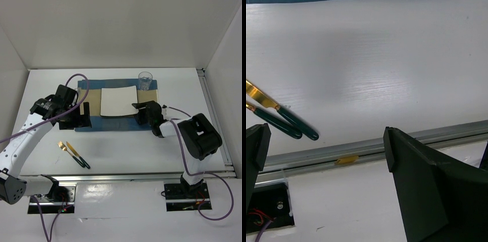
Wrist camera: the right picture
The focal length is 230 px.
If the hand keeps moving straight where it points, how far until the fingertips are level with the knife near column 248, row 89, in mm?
133 mm
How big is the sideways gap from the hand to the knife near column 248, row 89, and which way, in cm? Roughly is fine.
left: 11 cm
